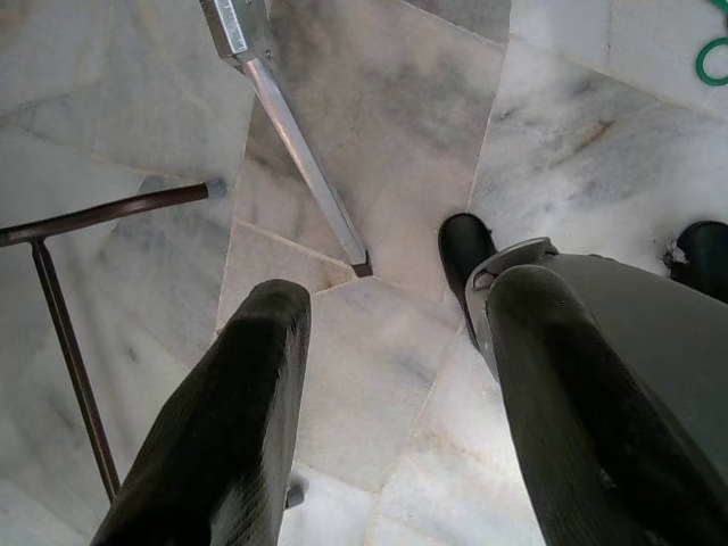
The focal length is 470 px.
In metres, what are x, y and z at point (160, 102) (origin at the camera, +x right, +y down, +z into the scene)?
(-0.287, -0.235, 0.641)

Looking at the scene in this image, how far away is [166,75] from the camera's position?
24.95 inches

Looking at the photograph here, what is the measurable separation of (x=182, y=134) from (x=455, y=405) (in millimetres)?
534

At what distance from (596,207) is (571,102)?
0.134m

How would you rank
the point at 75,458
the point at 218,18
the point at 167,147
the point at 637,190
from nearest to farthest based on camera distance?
the point at 218,18 < the point at 637,190 < the point at 167,147 < the point at 75,458

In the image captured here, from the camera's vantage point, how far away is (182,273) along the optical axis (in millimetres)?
675

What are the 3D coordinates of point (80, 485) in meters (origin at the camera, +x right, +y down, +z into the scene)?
(-0.478, 0.354, 0.768)

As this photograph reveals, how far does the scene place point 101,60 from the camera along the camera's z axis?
25.34 inches

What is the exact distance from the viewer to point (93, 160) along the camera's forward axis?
669mm

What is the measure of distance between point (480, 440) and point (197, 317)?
44.2 cm

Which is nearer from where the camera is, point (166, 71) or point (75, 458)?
point (166, 71)

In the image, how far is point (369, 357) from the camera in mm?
650

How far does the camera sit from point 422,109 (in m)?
0.595

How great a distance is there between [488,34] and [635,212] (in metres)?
0.287

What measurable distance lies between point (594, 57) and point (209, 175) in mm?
519

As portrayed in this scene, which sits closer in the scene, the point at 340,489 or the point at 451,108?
the point at 451,108

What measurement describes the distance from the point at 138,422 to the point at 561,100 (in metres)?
0.766

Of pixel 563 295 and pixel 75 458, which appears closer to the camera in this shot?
pixel 563 295

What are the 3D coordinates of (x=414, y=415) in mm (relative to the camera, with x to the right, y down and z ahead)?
(66, 202, 653)

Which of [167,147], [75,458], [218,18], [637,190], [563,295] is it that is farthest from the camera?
[75,458]

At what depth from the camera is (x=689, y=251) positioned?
0.568 metres

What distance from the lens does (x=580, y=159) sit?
1.900 ft

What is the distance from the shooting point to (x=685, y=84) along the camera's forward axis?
55.1cm
